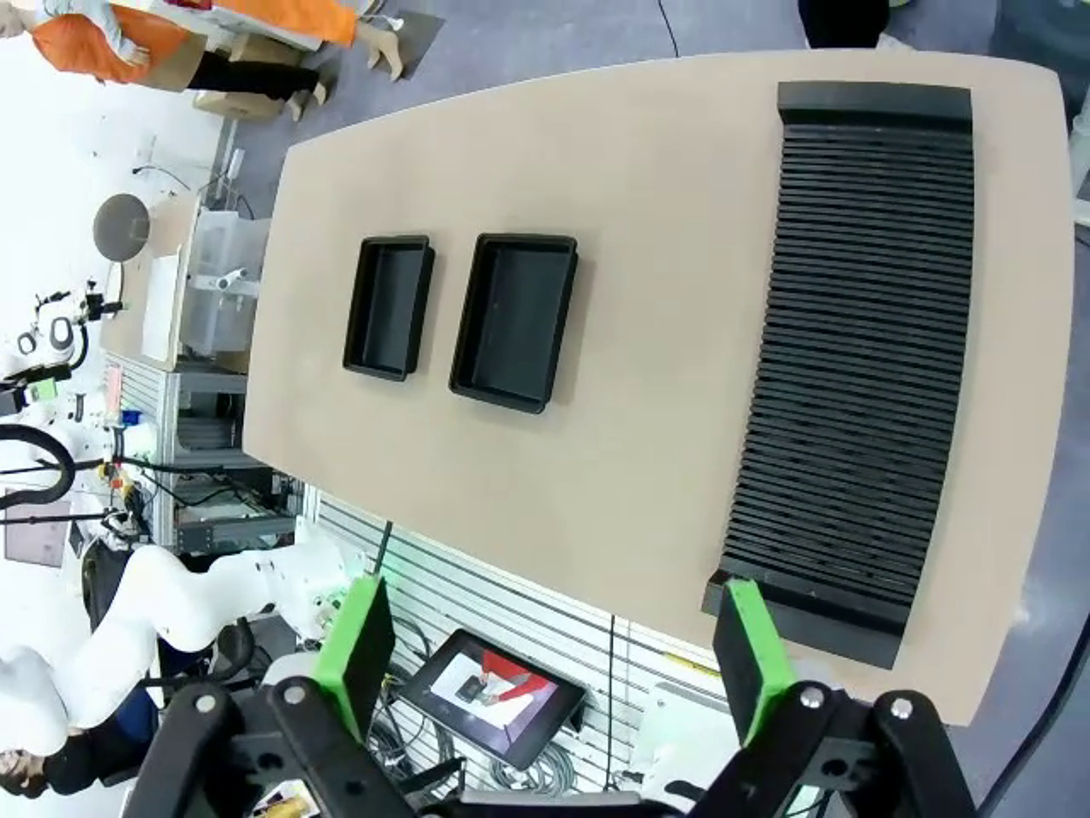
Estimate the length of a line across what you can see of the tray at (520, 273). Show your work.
True size ≈ 19.2 cm
Opposite edges: (497, 404), (529, 235)
Apparent size = sqrt((529 - 497)^2 + (404 - 235)^2) = 172 px
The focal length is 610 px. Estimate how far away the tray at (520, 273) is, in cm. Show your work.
Distance from the camera = focal length * true size / apparent size = 610 * 19.2 / 172 = 68.1 cm
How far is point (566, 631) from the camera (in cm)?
80.9
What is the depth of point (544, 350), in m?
0.669
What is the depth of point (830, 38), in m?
1.078
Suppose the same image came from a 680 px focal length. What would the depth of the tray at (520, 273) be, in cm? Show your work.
Distance from the camera = focal length * true size / apparent size = 680 * 19.2 / 172 = 75.9 cm
